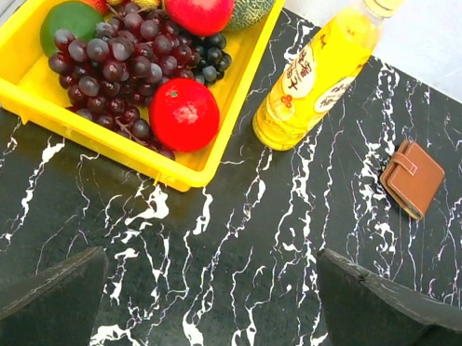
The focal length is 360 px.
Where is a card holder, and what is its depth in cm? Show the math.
Pixel: (412, 178)
Endpoints: (391, 159), (433, 197)
Span in pixels = sqrt((433 - 391)**2 + (197 - 159)**2) = 57 px
True span ~ 8.2 cm
Distance = focal length * true span / span in pixels = 360 * 8.2 / 57 = 51.8 cm
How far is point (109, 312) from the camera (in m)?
0.344
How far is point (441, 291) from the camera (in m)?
0.474
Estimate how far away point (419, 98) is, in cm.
61.2
